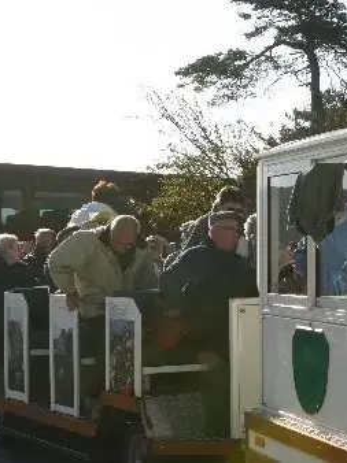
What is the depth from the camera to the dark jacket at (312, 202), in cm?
510.2
